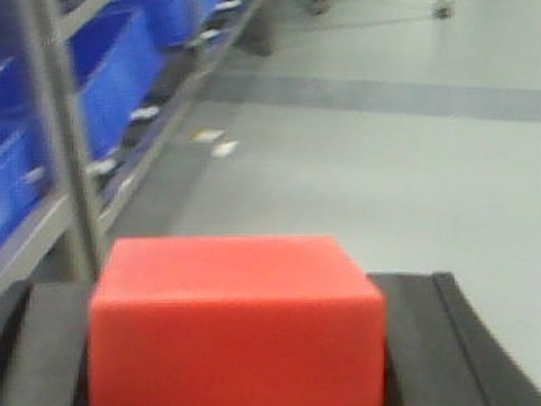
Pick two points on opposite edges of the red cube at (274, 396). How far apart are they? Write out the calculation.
True size ≈ 3.2 cm
Edges: (90, 396), (381, 396)
Size in pixels = 381 - 90 = 291 px
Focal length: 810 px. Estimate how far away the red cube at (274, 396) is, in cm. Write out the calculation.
Depth = focal length × true size / size in pixels = 810 × 3.2 / 291 = 8.9 cm
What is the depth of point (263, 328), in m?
0.087
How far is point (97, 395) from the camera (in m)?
0.089
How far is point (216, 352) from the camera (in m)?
0.087
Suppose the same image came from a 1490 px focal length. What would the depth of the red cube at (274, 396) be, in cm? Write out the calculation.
Depth = focal length × true size / size in pixels = 1490 × 3.2 / 291 = 16.4 cm
